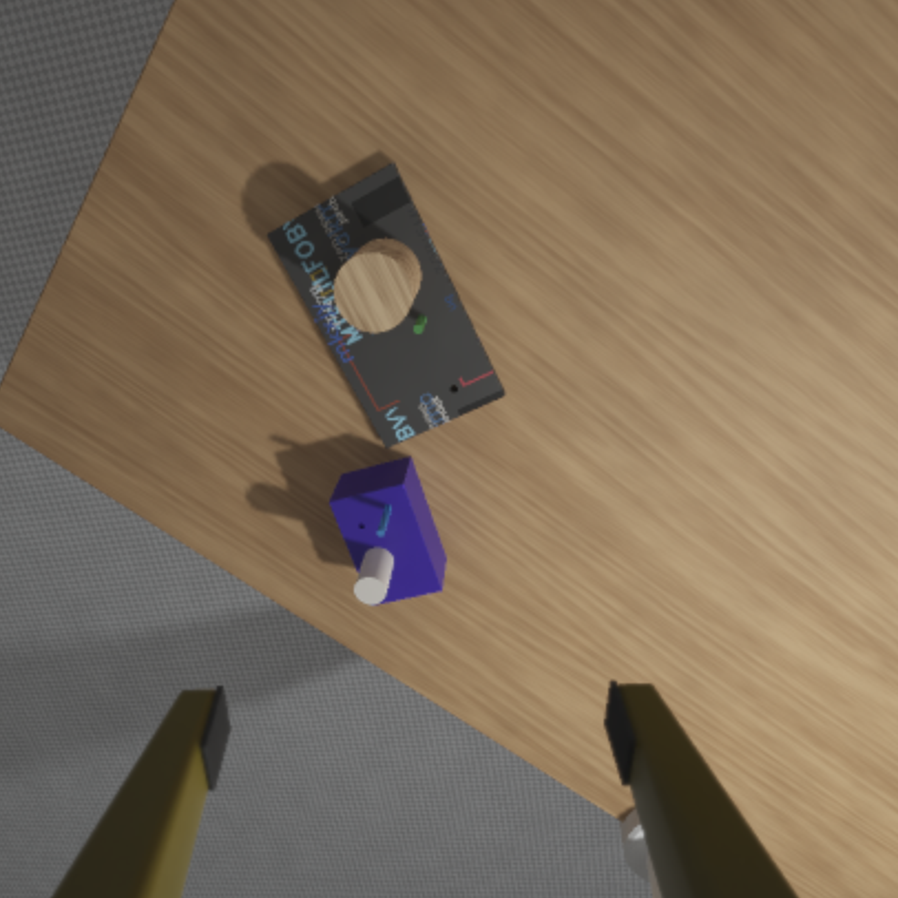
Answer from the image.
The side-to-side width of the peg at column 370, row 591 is 2.0 centimeters.
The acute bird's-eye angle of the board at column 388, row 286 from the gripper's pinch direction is 64 degrees.
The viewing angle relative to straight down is 23 degrees.
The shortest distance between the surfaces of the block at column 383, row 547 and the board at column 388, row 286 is 1.3 centimeters.
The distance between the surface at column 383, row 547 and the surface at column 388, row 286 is 17.5 centimeters.
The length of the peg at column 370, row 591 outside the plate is 3.7 centimeters.
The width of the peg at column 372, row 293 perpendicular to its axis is 4.3 centimeters.
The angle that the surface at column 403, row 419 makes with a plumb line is 90 degrees.
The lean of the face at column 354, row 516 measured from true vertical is 89 degrees.
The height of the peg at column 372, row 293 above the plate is 5.1 centimeters.
